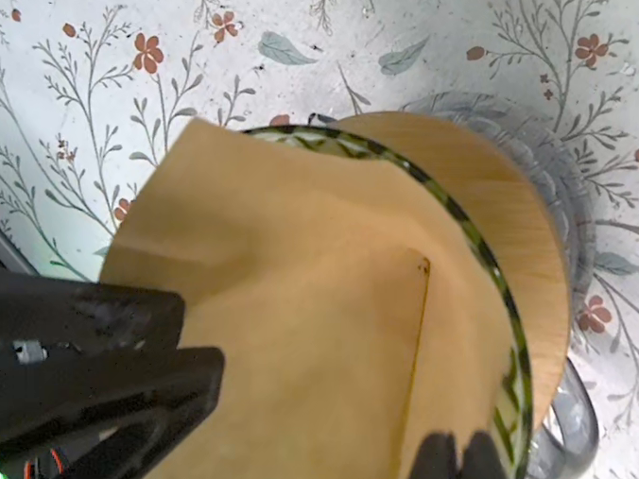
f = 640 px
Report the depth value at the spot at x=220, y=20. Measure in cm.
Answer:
32.0
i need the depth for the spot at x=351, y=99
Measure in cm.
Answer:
29.5
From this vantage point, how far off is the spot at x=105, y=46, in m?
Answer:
0.353
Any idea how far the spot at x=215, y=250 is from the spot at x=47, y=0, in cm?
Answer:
27.1
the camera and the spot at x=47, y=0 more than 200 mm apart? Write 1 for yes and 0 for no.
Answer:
1
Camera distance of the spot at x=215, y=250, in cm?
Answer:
15.8
